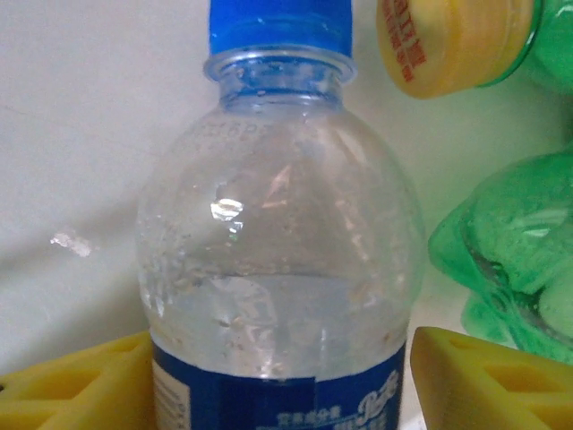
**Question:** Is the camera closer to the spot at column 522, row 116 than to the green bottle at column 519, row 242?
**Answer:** no

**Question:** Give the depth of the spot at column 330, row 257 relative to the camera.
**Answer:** ~2.6 inches

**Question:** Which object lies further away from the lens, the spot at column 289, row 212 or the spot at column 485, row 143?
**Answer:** the spot at column 485, row 143

